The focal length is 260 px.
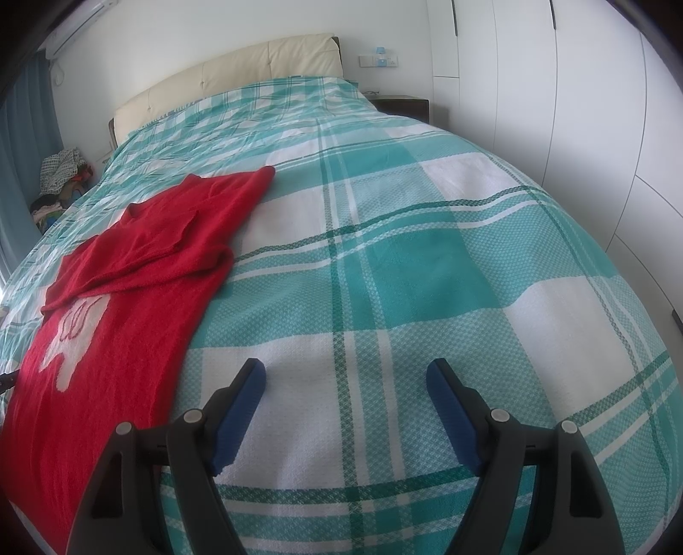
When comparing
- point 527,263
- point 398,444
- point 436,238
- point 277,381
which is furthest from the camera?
point 436,238

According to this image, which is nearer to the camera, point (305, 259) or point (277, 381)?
point (277, 381)

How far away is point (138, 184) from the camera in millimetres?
523

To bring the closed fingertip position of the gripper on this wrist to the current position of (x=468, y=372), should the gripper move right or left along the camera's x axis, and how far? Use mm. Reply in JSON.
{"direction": "right", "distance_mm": 56}

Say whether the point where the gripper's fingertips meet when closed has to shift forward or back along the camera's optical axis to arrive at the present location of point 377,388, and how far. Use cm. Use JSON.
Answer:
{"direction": "back", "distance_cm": 1.9}

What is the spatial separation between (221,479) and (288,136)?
526 mm

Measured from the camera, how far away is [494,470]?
4.7cm

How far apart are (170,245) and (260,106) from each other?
120.5 cm

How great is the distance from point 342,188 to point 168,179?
1.464ft

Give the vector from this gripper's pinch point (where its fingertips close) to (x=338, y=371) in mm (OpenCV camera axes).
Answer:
(-4, -1, -12)

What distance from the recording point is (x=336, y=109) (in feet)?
2.441

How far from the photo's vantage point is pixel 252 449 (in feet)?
0.303

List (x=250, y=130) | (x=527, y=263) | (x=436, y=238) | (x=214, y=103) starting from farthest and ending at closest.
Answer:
(x=214, y=103) → (x=250, y=130) → (x=436, y=238) → (x=527, y=263)

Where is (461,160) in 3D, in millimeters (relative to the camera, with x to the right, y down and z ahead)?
(118, -134, 221)

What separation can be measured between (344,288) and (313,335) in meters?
0.037

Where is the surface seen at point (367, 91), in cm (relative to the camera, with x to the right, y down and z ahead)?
(15.4, -135.3, 137.2)

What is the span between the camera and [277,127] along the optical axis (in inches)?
22.13

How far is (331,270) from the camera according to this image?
17.2cm

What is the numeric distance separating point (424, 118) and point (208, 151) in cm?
125.1

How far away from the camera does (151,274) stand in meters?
0.192

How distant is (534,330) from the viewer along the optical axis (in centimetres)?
11.0

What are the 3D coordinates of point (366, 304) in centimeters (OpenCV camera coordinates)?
(1.2, 0.6, 14.3)

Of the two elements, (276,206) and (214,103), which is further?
(214,103)

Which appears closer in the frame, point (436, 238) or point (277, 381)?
point (277, 381)

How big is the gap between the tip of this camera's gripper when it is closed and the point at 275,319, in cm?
4.8

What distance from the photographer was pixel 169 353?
0.127m
